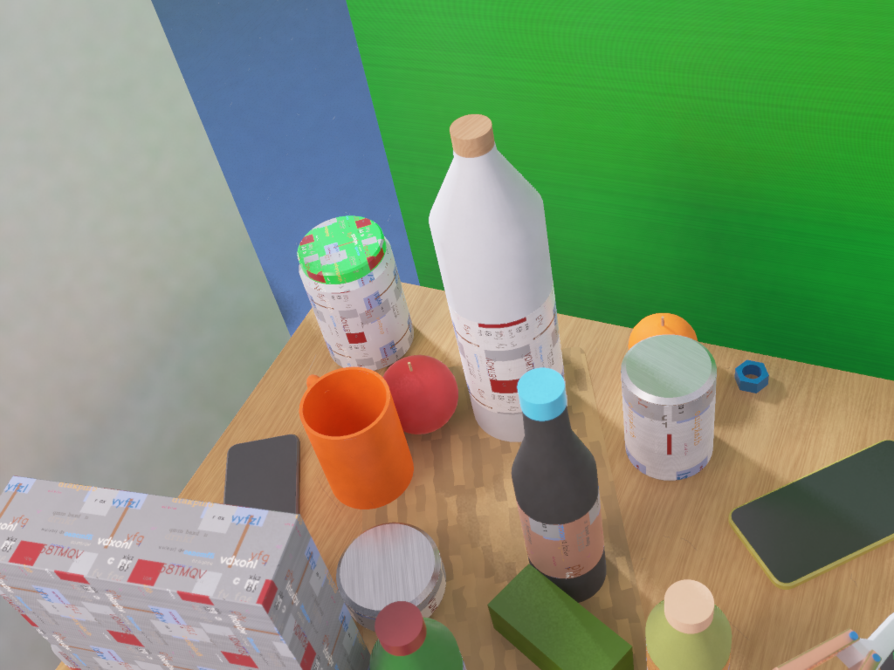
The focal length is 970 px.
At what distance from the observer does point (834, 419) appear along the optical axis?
838 mm

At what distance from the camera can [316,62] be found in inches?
116.72

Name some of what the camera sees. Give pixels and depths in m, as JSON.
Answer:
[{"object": "can", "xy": [390, 571], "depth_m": 0.767}]

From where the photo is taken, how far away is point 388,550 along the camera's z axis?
2.564 ft

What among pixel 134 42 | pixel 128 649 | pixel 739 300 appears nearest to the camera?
pixel 128 649

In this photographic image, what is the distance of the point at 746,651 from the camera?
713 mm

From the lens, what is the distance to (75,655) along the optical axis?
0.651 metres

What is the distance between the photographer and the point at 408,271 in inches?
88.32

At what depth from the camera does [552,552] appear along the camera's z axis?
70.8 centimetres

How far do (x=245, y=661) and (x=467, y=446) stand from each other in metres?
0.349

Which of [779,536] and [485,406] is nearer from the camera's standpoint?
[779,536]

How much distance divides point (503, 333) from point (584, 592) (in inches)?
8.30

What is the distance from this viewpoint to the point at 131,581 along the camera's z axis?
0.532 m

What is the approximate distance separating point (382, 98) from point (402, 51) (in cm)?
7.4

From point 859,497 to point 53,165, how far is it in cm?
73.2

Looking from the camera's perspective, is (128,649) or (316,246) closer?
(128,649)

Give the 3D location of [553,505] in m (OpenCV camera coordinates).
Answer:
(0.073, 0.116, 0.662)

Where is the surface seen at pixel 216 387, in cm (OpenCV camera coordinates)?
(-26.8, 6.1, 112.8)
